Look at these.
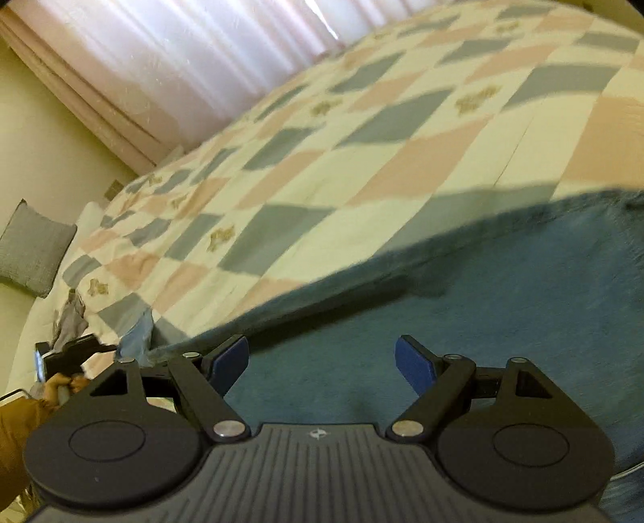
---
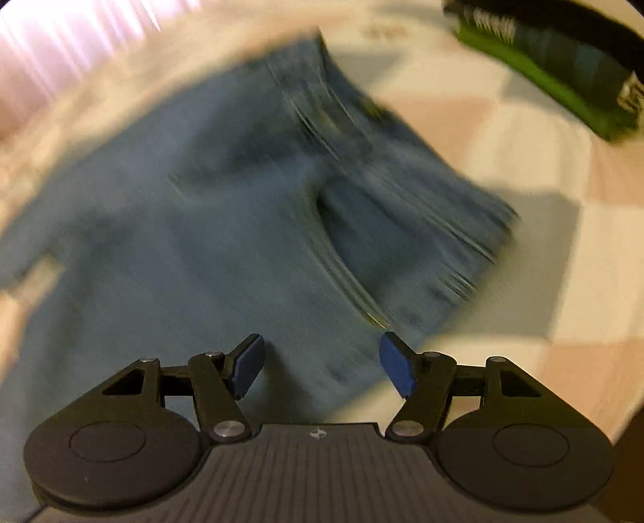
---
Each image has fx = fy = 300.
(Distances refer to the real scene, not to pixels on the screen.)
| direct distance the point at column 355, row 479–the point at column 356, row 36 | 20.5 inches |
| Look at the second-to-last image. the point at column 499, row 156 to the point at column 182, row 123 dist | 71.8 inches |
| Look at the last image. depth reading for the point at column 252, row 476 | 1.7 inches |
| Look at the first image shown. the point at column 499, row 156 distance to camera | 10.2 inches |
